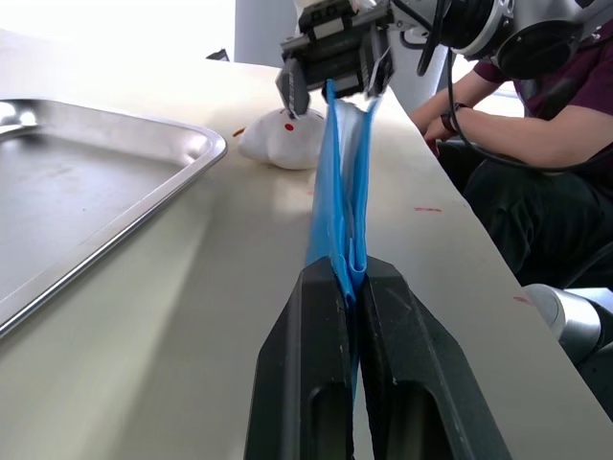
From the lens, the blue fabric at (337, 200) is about 10 centimeters away.
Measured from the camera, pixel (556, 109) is 79 centimeters away.
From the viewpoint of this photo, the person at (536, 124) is 76 centimeters away.
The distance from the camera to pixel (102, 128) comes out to 30 centimeters.
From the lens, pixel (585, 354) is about 35 centimeters away.
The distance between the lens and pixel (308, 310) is 7 centimeters.
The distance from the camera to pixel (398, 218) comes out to 27 centimeters.
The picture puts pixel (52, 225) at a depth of 22 centimeters.
